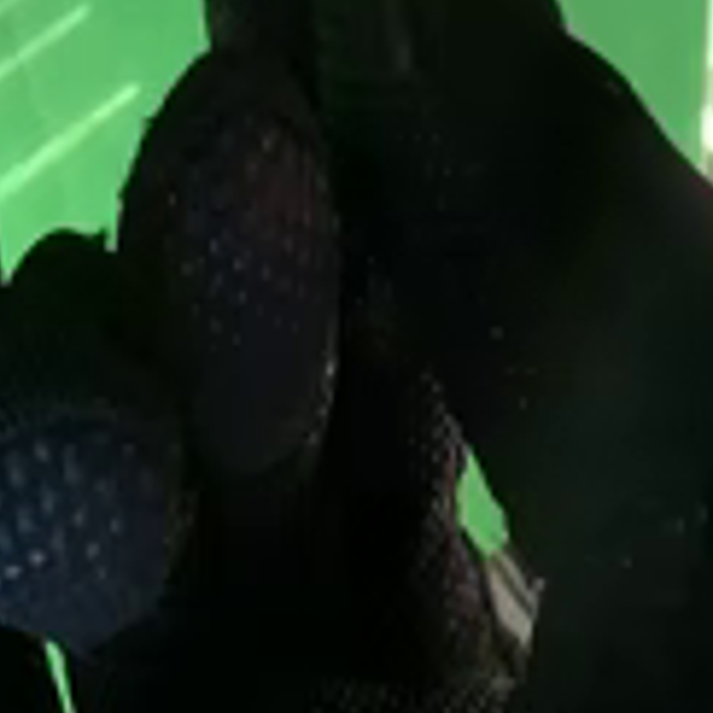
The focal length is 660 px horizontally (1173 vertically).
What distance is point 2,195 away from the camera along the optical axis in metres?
0.683

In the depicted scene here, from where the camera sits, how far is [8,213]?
2.267 feet

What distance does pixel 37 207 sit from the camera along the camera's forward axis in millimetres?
704

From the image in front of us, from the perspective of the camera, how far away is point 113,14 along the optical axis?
0.711 meters

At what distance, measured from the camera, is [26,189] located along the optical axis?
69.4cm
